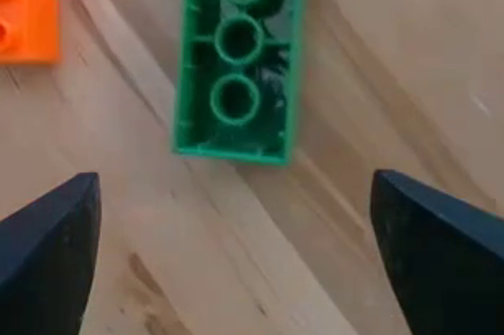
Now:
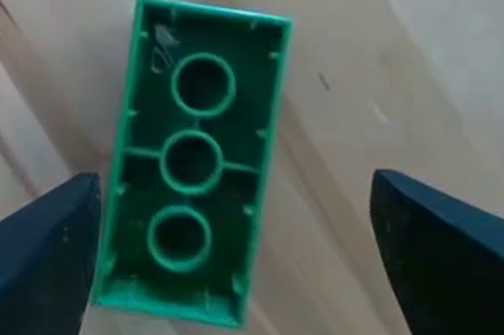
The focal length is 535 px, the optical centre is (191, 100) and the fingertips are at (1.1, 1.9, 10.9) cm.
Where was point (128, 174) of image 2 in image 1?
[196, 57]
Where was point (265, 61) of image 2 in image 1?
out of view
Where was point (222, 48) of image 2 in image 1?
out of view
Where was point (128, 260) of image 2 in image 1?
[199, 121]
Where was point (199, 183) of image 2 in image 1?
[246, 54]
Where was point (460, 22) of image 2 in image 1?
out of view
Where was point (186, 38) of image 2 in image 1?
out of view
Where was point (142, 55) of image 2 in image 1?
out of view
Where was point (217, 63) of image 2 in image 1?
out of view
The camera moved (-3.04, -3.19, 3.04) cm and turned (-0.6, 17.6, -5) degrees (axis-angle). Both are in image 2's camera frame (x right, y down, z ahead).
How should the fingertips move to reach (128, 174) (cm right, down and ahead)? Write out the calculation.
In image 1: (196, 57)
Lens distortion: small
With the camera's turn undone = (196, 57) rotated by (0.6, -17.6, 5) degrees = (31, 42)
Parallax in y = 42 − 174 = -132 px
Pixels from centre = 42 − 100 = -58 px
Depth = (focal length × move down − pixels from centre × move ahead) ÷ parallax = (535 × (-3.19) − (-58) × 3.04) ÷ (-132) = (-1706.65 − (-176.32)) ÷ (-132) = -1530.33 ÷ (-132) = 11.6 cm
Right of the camera = (x − centre x) × depth ÷ focal length = (128 − 191) × 11.6 ÷ 535 = -1.4 cm
Down from the camera = (y − centre y) × depth ÷ focal length = (174 − 100) × 11.6 ÷ 535 = 1.6 cm
Offset = (right, down, depth) − fingertips = (-1.4, 1.6, 11.6) − (1.1, 1.9, 10.9) = (-2.5, -0.3, 0.7) cm
Would the fingertips close on that exact spot? maybe
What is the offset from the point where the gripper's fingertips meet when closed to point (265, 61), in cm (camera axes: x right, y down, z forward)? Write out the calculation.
In image 1: out of view, so can't triangulate
Depth ≈ 11.1 cm
Right of the camera = (x − centre x) × depth ÷ focal length = (265 − 191) × 11.1 ÷ 535 = 1.5 cm
Down from the camera = (y − centre y) × depth ÷ focal length = (61 − 100) × 11.1 ÷ 535 = -0.8 cm
Offset = (right, down, depth) − fingertips = (1.5, -0.8, 11.1) − (1.1, 1.9, 10.9) = (0.4, -2.7, 0.2) cm
Would the fingertips close on that exact spot? no
